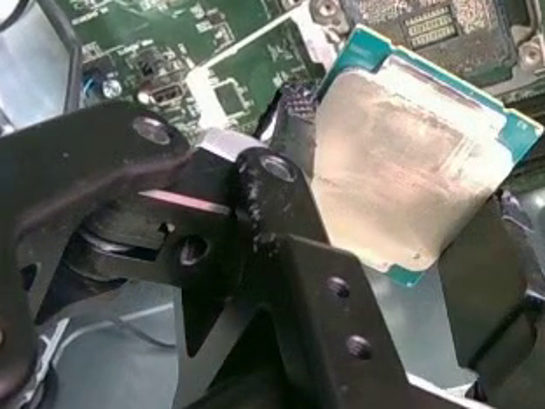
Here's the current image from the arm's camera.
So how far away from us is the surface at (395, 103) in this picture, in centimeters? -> 13.6 cm
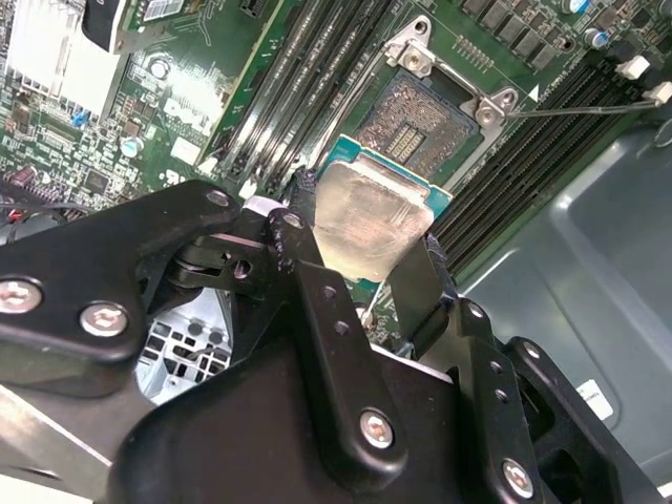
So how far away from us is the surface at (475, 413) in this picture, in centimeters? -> 7.8 cm
